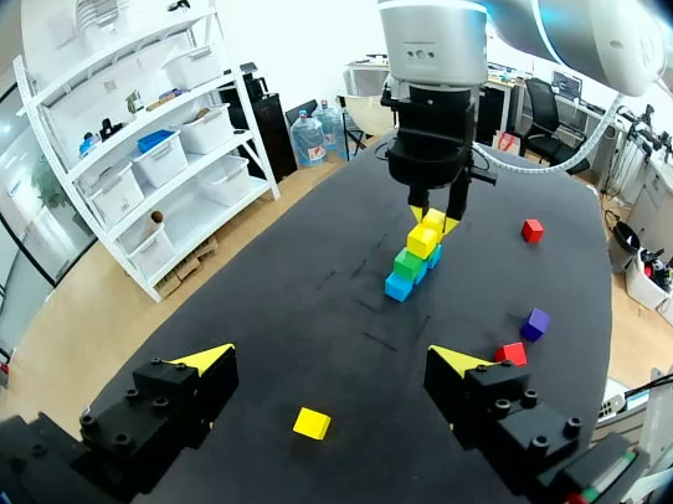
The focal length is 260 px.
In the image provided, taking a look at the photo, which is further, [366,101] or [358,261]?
[366,101]

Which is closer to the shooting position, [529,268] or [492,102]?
[529,268]

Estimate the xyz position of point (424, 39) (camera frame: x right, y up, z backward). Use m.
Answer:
(0.069, 0.164, -0.143)

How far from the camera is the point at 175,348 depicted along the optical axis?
34.6 cm

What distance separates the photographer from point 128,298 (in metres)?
1.385

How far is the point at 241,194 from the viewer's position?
1643mm

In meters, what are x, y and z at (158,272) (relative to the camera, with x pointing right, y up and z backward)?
(-1.072, -0.122, -1.310)

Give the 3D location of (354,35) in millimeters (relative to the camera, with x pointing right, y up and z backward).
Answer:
(213, 2354, -2115)

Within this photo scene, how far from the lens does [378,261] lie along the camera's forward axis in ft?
1.373

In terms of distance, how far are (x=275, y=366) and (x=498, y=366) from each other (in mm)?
304

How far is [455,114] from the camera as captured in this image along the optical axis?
19.3 cm

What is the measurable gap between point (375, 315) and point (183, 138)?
5.013 feet

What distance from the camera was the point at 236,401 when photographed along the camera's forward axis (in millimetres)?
285

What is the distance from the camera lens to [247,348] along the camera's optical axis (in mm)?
340

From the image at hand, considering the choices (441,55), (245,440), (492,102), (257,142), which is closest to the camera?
(441,55)

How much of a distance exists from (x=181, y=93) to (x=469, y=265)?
1497mm

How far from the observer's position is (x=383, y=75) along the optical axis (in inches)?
102.60

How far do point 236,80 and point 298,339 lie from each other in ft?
4.928

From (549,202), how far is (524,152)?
1712 mm

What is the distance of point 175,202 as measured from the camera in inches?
64.46

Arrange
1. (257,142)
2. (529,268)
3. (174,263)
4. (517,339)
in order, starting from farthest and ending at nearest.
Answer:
1. (257,142)
2. (174,263)
3. (529,268)
4. (517,339)

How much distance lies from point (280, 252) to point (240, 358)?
20.2cm
